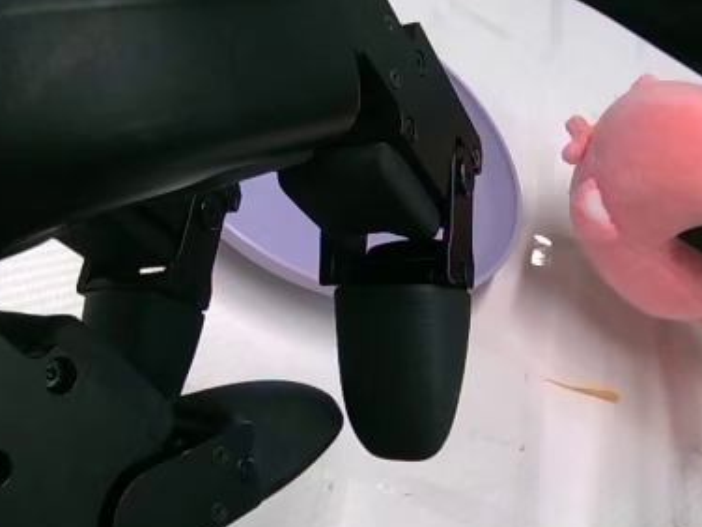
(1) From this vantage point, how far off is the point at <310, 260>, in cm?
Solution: 30.9
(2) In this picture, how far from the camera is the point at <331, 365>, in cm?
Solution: 29.7
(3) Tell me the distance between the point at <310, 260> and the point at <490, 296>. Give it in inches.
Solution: 4.1
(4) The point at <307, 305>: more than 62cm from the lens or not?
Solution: no
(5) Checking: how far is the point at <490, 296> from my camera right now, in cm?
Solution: 36.5
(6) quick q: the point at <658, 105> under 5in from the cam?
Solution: no
